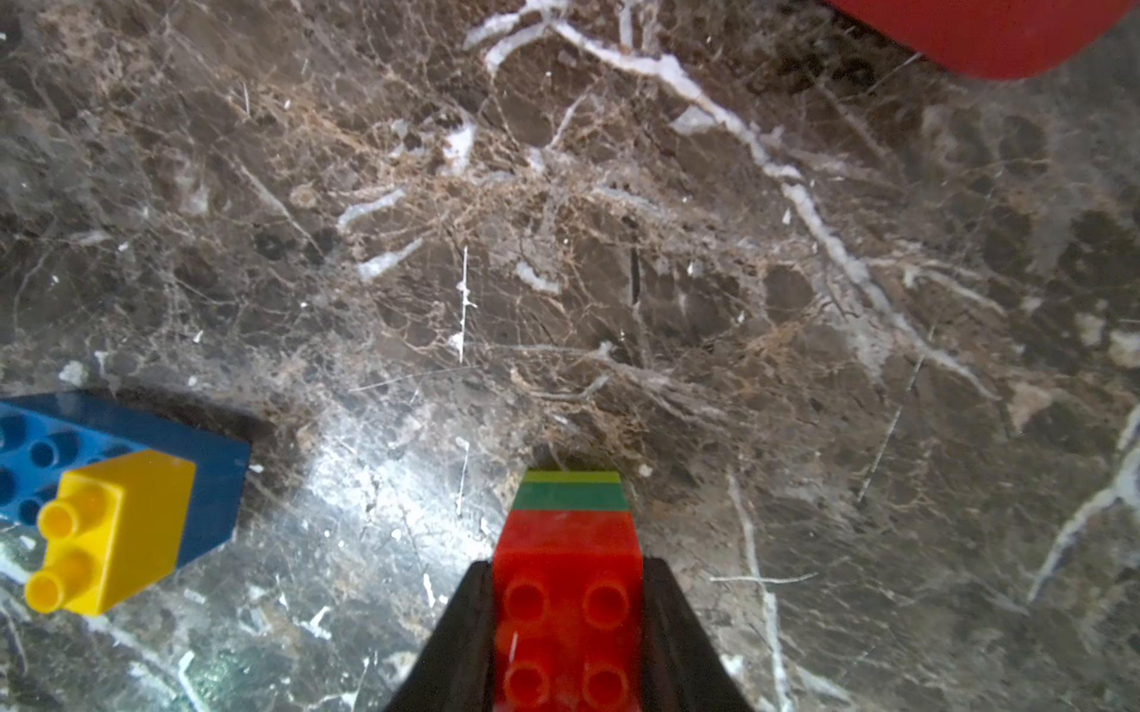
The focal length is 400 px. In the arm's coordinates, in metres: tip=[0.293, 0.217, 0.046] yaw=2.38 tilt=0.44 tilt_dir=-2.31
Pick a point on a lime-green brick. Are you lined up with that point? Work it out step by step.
Lime-green brick: at (571, 476)
Spot straight below the gripper: (571, 581)
Offset right in the image ≈ 0.000 m
Offset up in the image ≈ 0.014 m
Image right, in the arm's axes = (cos(yaw), sin(yaw)) = (cos(2.38), sin(2.38)) = (-0.724, 0.690)
Image up, in the arm's axes = (-sin(yaw), cos(yaw)) = (-0.690, -0.724)
Move = offset right × image right + offset up × image up = 0.000 × (-0.724, 0.690) + 0.014 × (-0.690, -0.724) = (-0.010, -0.010) m
Target = tip + move = (0.293, 0.217) + (-0.010, -0.010) = (0.283, 0.207) m
Distance to move = √((-0.010)² + (-0.010)²) = 0.014 m
Lined up (within 0.02 m)? 0.014 < 0.02, so yes
